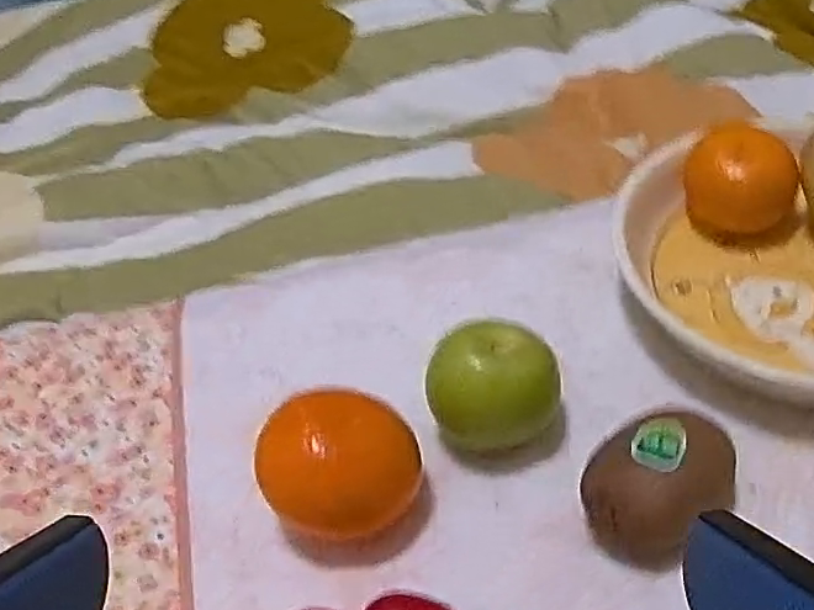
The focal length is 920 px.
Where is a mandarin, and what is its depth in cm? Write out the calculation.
Position in the image: (337, 462)
Edge pixels: (254, 463), (421, 463)
Apparent size = 421 - 254 = 167 px
True size ≈ 6.1 cm
Depth = focal length * true size / apparent size = 920 * 6.1 / 167 = 33.6 cm
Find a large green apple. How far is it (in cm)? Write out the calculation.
Position in the image: (495, 374)
Edge pixels: (424, 386), (560, 386)
Apparent size = 560 - 424 = 136 px
True size ≈ 5.2 cm
Depth = focal length * true size / apparent size = 920 * 5.2 / 136 = 35.2 cm
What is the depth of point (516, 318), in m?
0.43
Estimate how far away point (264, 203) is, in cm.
84.8
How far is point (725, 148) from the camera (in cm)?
42.4
